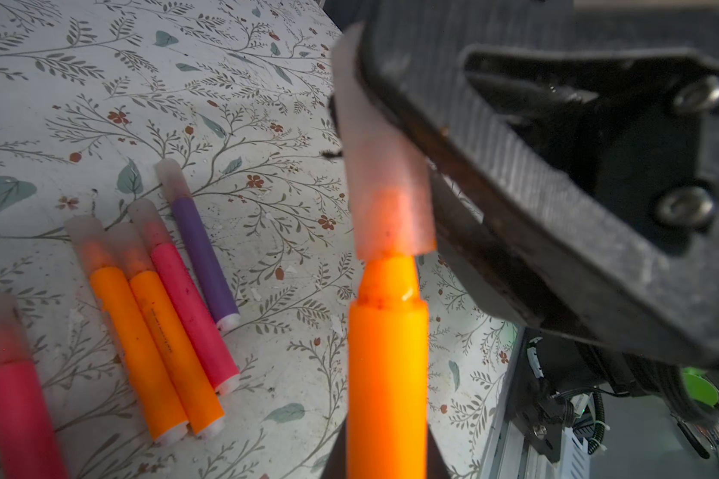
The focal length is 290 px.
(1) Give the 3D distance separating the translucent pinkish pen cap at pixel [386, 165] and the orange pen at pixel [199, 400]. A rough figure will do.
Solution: About 17 cm
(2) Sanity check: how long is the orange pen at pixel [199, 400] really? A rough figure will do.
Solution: About 14 cm
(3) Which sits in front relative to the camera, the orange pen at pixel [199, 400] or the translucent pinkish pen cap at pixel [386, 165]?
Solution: The translucent pinkish pen cap
